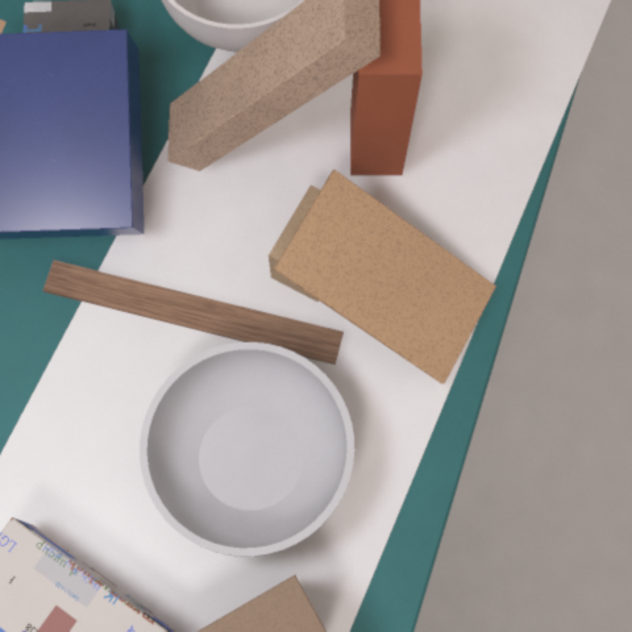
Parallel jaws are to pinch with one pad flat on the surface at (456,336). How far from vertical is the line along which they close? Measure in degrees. 24
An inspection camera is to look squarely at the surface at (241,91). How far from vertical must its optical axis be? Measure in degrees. 52
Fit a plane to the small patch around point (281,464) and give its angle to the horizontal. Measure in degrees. 0
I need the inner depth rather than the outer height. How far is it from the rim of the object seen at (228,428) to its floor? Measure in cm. 4
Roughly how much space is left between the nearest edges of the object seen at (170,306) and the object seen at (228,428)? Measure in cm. 2
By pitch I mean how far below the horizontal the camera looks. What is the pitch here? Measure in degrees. 73
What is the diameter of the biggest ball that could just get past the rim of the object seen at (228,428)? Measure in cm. 11
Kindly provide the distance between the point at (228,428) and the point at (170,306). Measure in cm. 9
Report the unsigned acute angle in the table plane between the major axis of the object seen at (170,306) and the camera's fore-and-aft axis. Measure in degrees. 76
